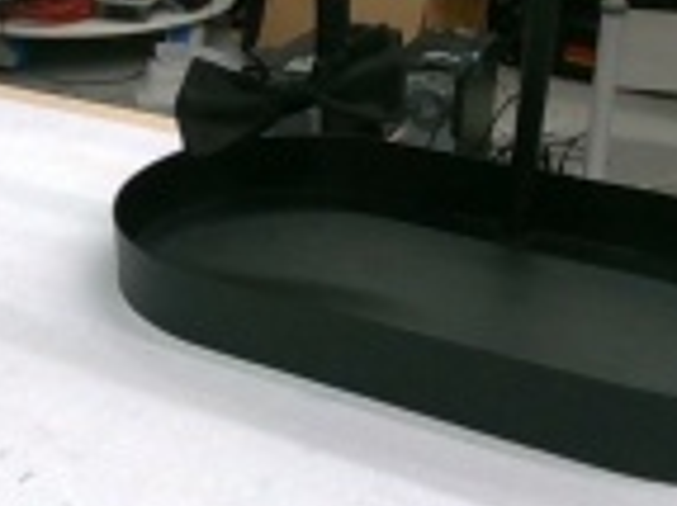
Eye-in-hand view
Input: Relative to the spot at pixel 641,427, how far back does the spot at pixel 646,26 sit? Tell me briefly.
Output: The gap is 1501 mm.
Input: Tell me the distance from the viewpoint to the spot at pixel 220,7. Tell me briefly.
Output: About 3148 mm from the camera.
Input: Find the distance between the spot at pixel 362,130 and the camera. Tell me briefly.
Output: 453 mm from the camera.
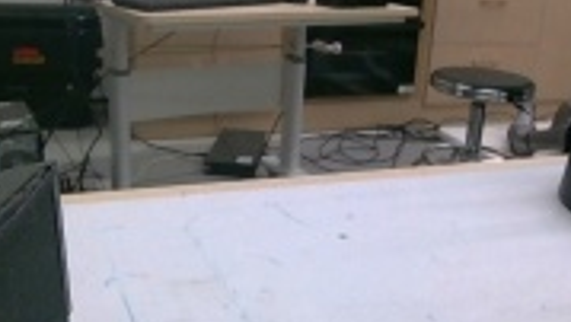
Input: Relative to the spot at pixel 186,291, how far back does the spot at pixel 231,145 sit? Tell me briefly.
Output: The gap is 2158 mm.
Input: Tell me the distance from the viewpoint to the spot at pixel 263,17. Tell me briefly.
Output: About 1561 mm from the camera.
Input: Find the distance between the spot at pixel 317,148 and the camera. Tell me briefly.
Output: 2718 mm from the camera.
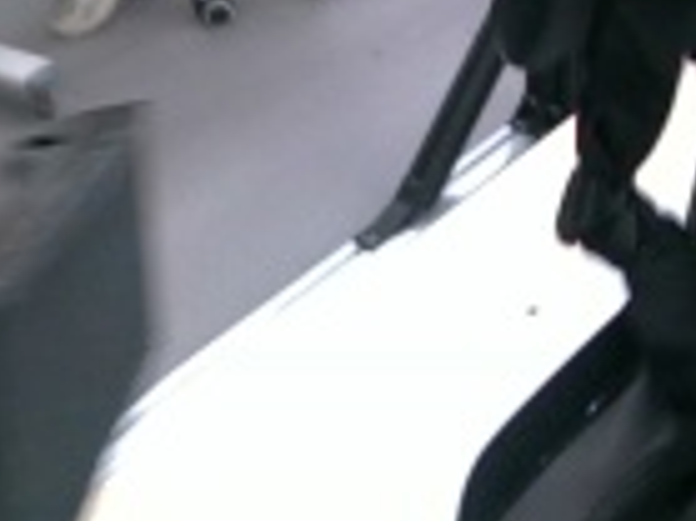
Input: Relative to the spot at pixel 317,308, how far back does the spot at pixel 297,112 sit? Tell me briefly.
Output: The gap is 1179 mm.
Input: Tell me the distance from the viewpoint to the spot at pixel 257,172. Tell me briefly.
Output: About 1470 mm from the camera.
Input: Find the distance between the spot at pixel 112,152 and the camera. Tell me briefly.
Output: 109 mm from the camera.
